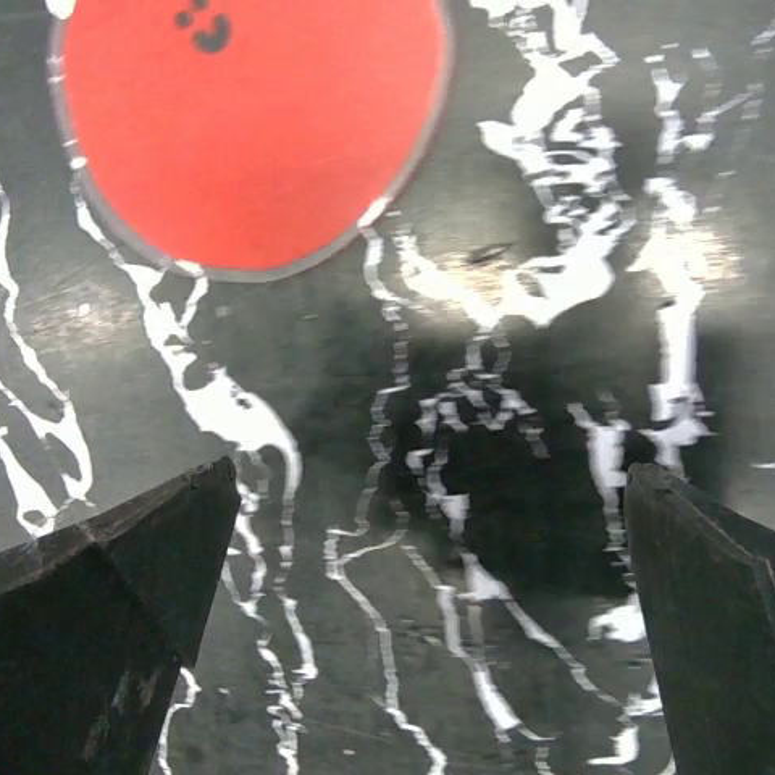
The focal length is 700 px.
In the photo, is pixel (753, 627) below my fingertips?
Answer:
yes
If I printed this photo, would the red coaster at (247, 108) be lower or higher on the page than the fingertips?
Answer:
higher
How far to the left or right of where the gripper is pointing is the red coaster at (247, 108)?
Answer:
37 mm to the left
